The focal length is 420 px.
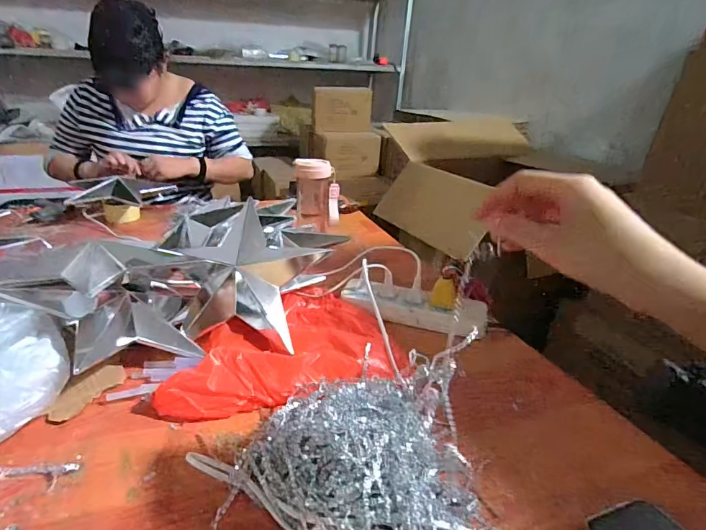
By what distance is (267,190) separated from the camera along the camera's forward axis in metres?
2.74

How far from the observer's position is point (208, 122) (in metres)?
1.31

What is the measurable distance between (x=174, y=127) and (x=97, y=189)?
0.38 meters

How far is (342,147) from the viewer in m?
2.34

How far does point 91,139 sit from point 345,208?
0.83 metres

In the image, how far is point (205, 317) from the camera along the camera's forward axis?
574mm

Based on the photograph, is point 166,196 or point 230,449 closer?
point 230,449

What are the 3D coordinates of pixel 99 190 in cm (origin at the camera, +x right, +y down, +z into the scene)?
(-64.0, -18.8, 99.2)

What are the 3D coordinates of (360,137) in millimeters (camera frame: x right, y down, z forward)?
(34, -718, 2379)

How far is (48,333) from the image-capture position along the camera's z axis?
432 mm

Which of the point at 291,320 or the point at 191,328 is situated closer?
the point at 191,328

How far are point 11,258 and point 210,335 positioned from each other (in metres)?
0.51

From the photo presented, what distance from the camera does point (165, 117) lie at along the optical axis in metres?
1.26

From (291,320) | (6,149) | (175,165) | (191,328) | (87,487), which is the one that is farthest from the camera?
(6,149)

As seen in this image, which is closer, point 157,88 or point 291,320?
point 291,320

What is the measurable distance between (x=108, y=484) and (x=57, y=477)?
5.2 centimetres

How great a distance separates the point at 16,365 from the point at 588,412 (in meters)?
0.61

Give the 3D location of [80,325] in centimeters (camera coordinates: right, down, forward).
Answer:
(-31.5, 7.0, 45.2)

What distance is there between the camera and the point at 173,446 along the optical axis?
404 millimetres

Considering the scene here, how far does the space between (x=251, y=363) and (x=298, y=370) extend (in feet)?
0.18

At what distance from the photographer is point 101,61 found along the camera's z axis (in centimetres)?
114.6

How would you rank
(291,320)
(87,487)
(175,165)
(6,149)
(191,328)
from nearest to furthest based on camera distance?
(87,487) < (191,328) < (291,320) < (175,165) < (6,149)

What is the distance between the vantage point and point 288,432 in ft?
1.28
